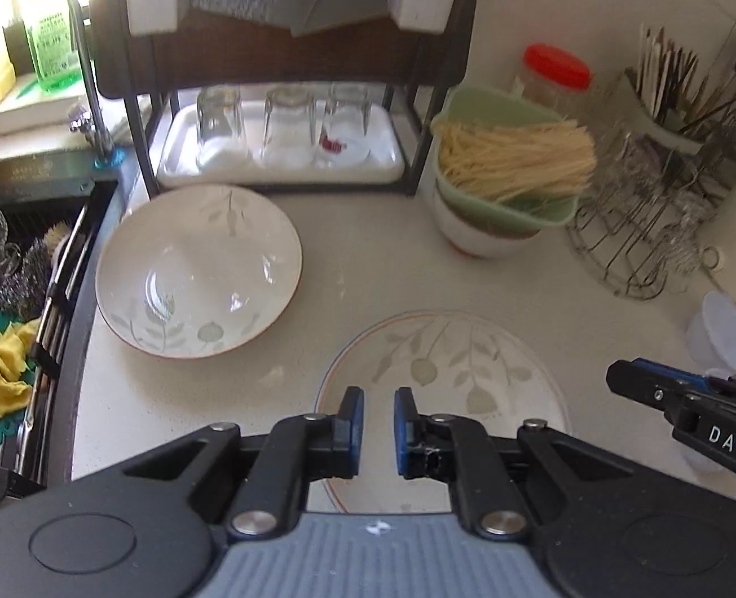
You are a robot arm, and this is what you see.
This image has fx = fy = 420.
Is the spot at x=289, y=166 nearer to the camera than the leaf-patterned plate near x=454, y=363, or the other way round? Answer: leaf-patterned plate near x=454, y=363
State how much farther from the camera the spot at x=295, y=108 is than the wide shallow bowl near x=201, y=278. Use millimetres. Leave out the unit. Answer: 56
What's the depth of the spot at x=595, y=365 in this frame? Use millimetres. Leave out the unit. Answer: 380
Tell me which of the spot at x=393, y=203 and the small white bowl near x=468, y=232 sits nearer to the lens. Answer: small white bowl near x=468, y=232
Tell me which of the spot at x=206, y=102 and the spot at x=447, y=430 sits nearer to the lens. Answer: spot at x=447, y=430
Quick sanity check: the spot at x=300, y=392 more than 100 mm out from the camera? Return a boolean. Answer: True
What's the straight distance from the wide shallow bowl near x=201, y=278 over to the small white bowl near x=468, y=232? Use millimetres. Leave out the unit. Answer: 245
